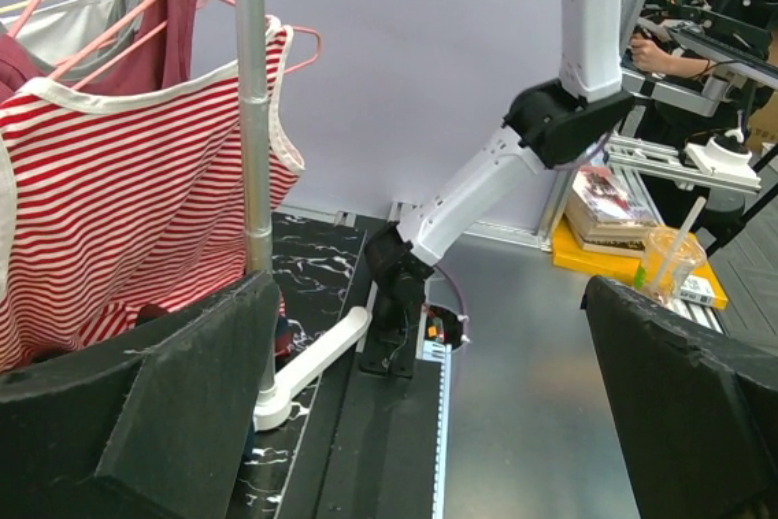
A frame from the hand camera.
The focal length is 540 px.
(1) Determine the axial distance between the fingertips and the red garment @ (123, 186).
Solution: Approximately 0.201 m.
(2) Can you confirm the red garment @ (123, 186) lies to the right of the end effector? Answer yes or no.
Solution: no
